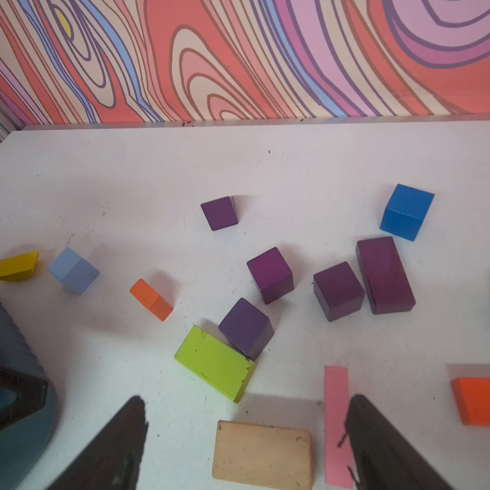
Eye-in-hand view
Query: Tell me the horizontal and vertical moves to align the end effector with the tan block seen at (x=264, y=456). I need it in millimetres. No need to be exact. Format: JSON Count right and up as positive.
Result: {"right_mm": 11, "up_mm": -94}
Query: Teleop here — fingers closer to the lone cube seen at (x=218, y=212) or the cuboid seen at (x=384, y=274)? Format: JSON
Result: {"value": "cuboid"}
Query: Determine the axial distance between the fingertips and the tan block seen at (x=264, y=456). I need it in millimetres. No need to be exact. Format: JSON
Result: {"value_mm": 40}
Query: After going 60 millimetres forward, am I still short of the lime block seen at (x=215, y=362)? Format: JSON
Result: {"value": true}
